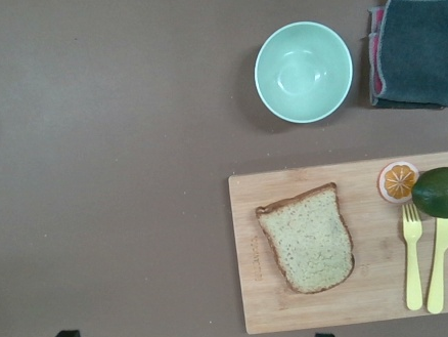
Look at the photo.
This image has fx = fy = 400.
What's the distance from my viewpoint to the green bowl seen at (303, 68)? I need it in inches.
20.5 in

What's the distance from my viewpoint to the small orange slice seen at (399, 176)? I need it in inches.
21.2 in

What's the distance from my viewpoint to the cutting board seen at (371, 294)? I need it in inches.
22.6 in

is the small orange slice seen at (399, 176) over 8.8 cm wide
nope

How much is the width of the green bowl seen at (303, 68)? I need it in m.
0.119 m

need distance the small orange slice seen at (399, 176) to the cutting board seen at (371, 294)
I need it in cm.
17.5 cm

